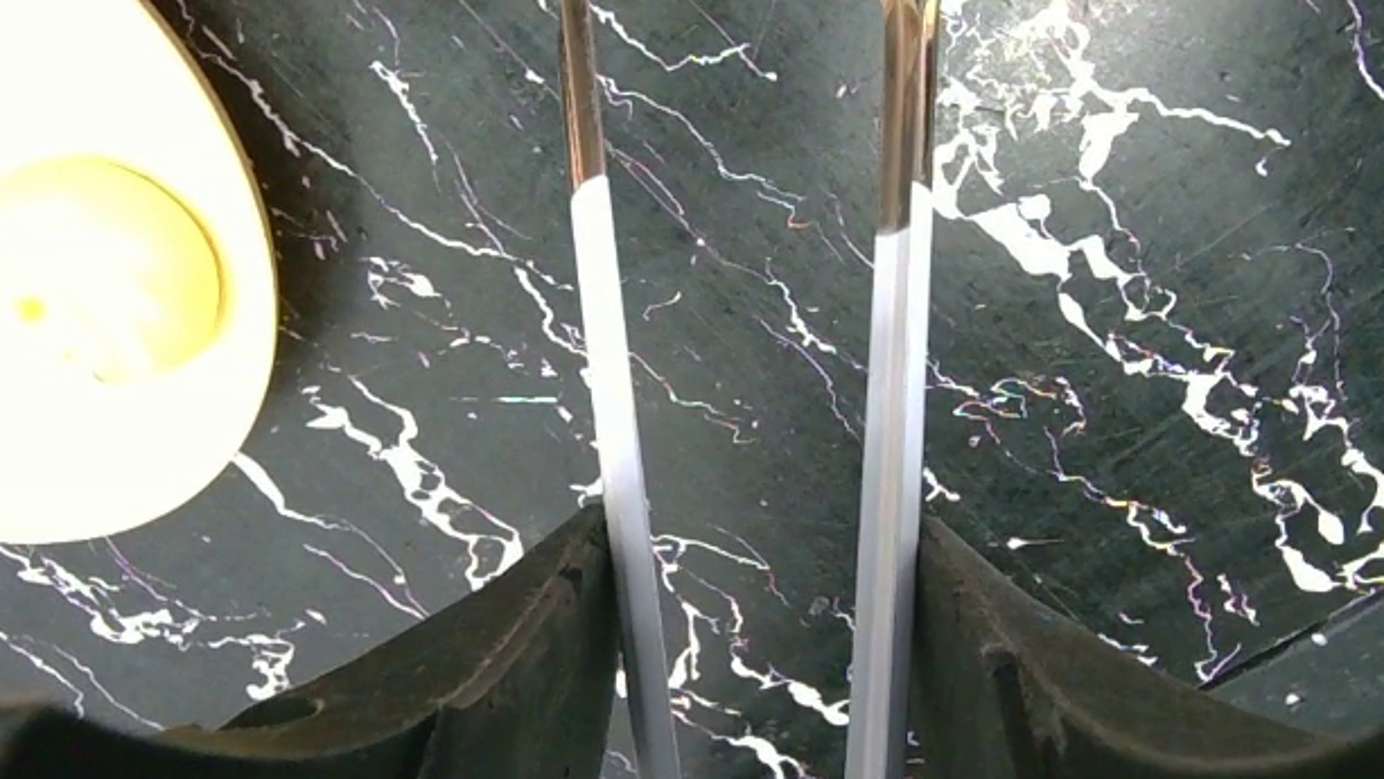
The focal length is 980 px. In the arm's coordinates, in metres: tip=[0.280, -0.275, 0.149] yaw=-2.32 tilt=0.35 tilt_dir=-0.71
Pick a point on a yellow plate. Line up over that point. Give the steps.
Yellow plate: pixel (19, 68)
Spot straight below the gripper: (775, 227)
Error right in the image ≈ -0.187 m
Error up in the image ≈ 0.041 m
Image right, in the arm's axes = (cos(yaw), sin(yaw)) = (cos(-2.32), sin(-2.32)) = (-0.681, -0.732)
Image up, in the arm's axes = (-sin(yaw), cos(yaw)) = (0.732, -0.681)
Move = error right × image right + error up × image up = -0.187 × (-0.681, -0.732) + 0.041 × (0.732, -0.681) = (0.157, 0.109) m
Goal = tip + move = (0.280, -0.275) + (0.157, 0.109) = (0.437, -0.166) m
Distance to move = √(0.157² + 0.109²) = 0.191 m
Lined up already (within 0.02 m)? 0.191 ≥ 0.02, so no
